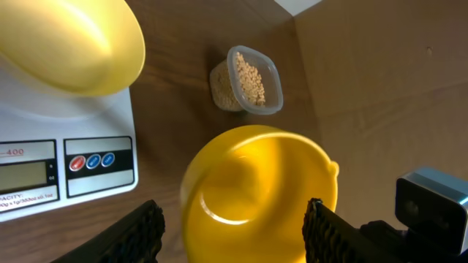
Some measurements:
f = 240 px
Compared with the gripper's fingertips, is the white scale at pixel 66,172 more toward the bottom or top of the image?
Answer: The white scale at pixel 66,172 is nearer the top of the image than the gripper's fingertips.
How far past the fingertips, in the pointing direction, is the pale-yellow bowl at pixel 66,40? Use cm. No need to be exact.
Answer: Estimated 16cm.
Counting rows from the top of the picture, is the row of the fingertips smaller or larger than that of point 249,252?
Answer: The row number is smaller for the fingertips.
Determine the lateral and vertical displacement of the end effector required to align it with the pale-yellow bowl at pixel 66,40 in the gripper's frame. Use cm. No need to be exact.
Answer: It's 16cm left and 5cm up in the gripper's frame.
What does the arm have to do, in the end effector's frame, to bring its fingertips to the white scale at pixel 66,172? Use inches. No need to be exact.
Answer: The hand-frame displacement from the fingertips to the white scale at pixel 66,172 is 6in left, 2in down and 4in forward.
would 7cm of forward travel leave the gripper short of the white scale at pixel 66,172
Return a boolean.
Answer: true
